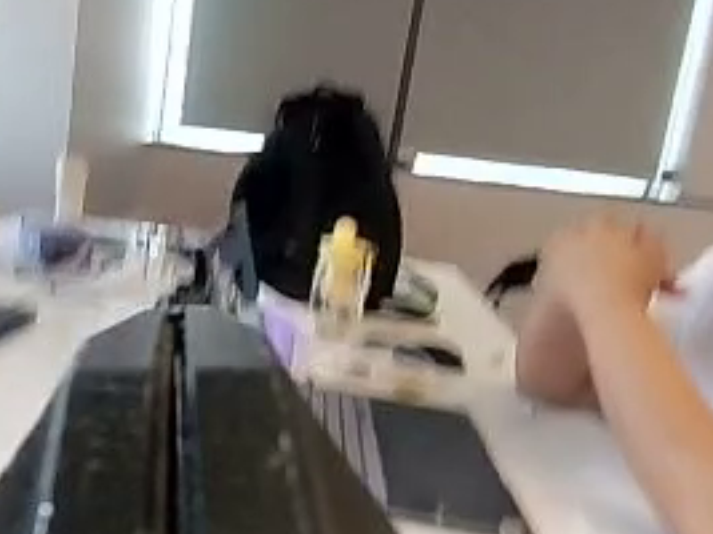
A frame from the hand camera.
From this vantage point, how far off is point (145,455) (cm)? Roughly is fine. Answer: Looks like 7 cm.
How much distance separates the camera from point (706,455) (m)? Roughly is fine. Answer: Roughly 0.70 m.
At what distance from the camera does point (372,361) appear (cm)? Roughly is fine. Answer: I'd estimate 111 cm.
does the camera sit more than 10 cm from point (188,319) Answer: no
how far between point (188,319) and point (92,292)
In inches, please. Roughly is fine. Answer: That's roughly 49 in.
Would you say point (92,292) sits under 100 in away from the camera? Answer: yes
